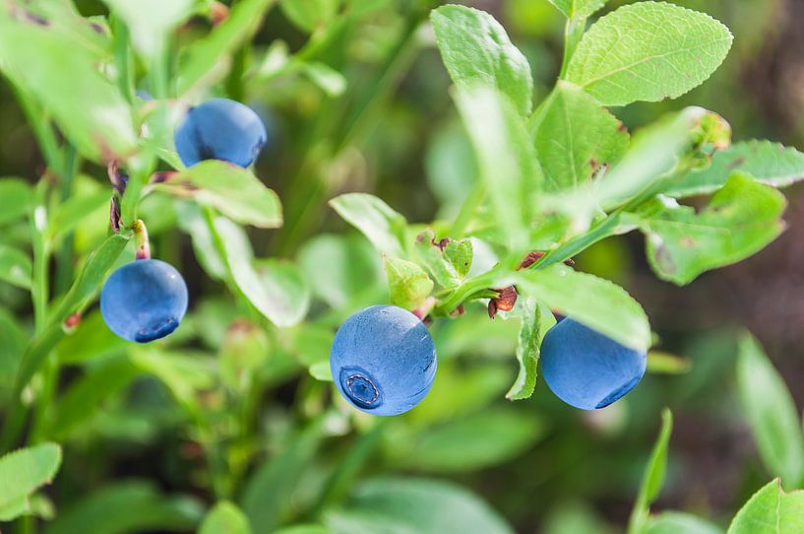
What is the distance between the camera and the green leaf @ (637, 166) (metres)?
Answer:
0.083 m.
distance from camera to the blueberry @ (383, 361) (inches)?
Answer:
It's roughly 4.0 in from the lens.
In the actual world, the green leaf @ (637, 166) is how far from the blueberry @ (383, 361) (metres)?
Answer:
Estimated: 0.028 m.
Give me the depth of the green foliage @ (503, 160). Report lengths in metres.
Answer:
0.084 m or so.
